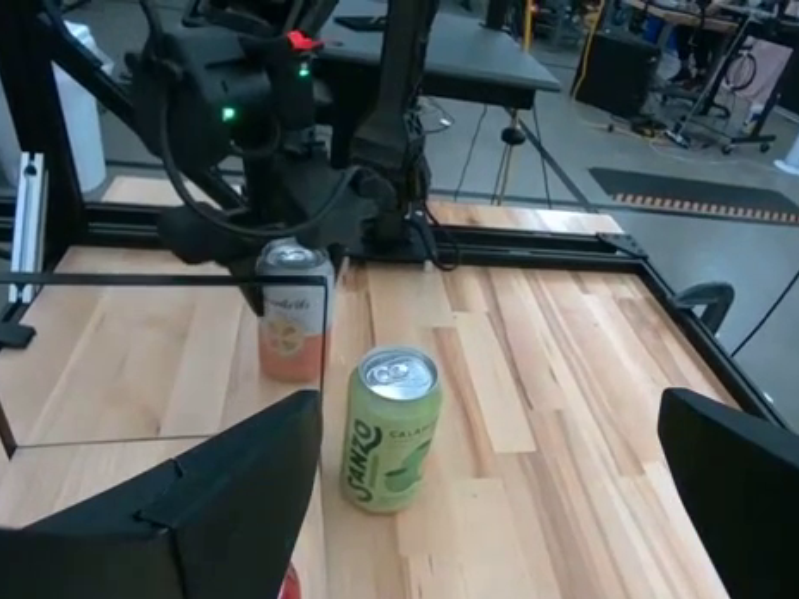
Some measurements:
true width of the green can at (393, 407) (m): 0.059
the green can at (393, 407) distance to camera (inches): 14.2
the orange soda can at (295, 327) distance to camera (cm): 46.4
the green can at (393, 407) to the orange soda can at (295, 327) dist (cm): 14.7
